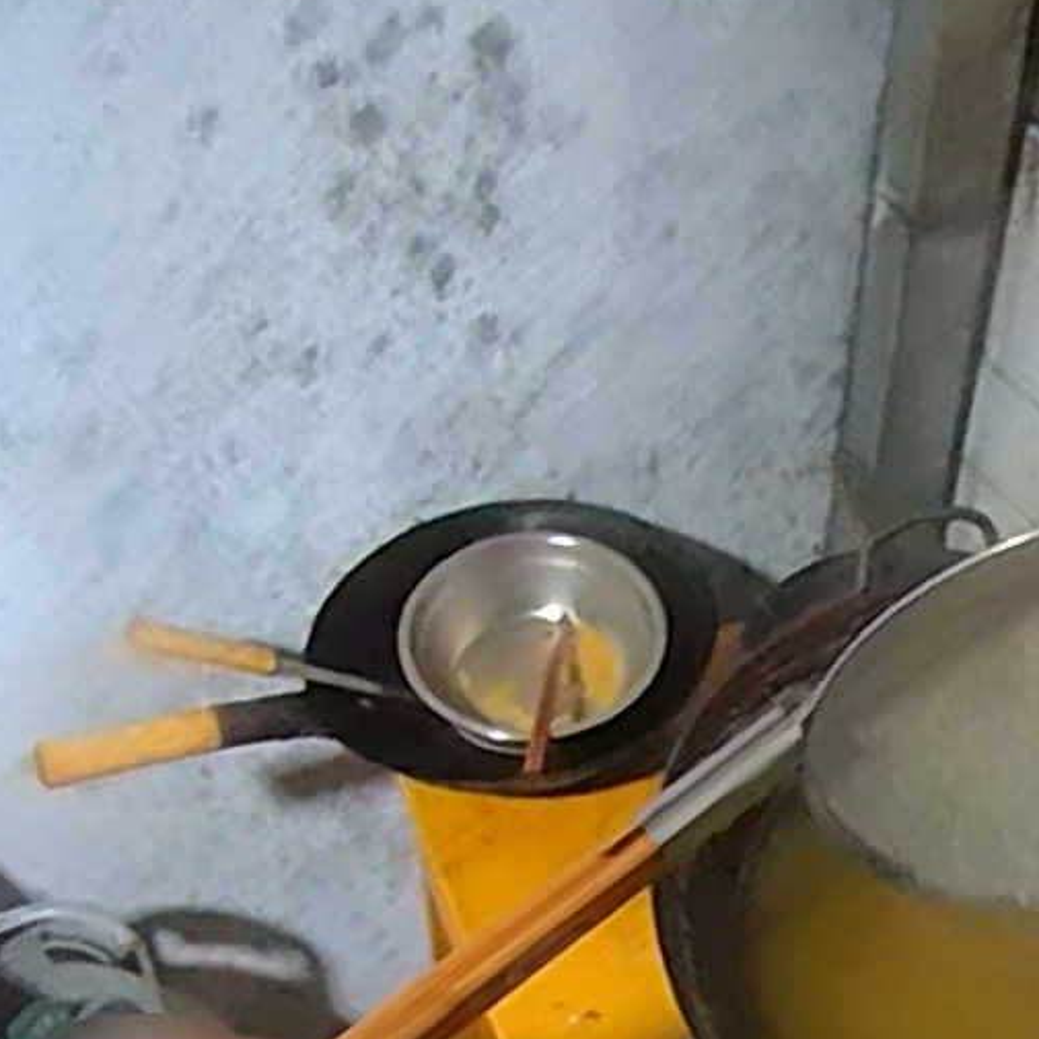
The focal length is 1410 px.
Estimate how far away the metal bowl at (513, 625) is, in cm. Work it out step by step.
Edge pixels: (395, 639), (670, 639)
Real span ≈ 23.6 cm
Span in pixels = 670 − 395 = 275 px
Depth = focal length × real span ÷ span in pixels = 1410 × 23.6 ÷ 275 = 121.0 cm
